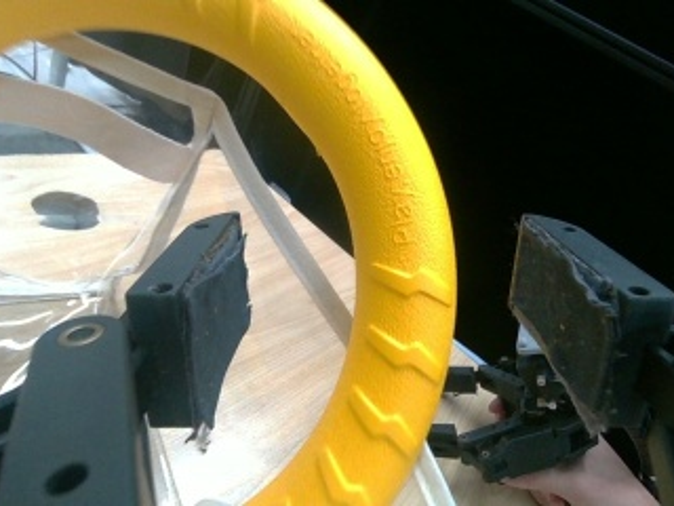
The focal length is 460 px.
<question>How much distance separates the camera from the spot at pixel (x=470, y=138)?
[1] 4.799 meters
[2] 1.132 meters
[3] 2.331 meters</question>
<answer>2</answer>
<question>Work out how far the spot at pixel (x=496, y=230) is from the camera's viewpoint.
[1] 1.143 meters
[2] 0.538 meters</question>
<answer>1</answer>
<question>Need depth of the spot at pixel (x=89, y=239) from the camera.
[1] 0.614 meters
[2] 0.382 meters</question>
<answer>2</answer>
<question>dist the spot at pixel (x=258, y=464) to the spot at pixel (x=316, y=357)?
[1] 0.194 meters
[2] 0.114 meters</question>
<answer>2</answer>
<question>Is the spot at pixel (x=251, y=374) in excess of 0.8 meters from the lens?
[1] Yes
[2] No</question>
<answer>2</answer>
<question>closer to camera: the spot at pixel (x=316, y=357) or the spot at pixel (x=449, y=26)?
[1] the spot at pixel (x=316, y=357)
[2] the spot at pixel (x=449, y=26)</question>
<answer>1</answer>
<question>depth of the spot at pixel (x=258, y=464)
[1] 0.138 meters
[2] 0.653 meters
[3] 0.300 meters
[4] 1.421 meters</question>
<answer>3</answer>
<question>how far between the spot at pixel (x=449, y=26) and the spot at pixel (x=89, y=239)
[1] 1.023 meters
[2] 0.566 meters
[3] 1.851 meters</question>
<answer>1</answer>
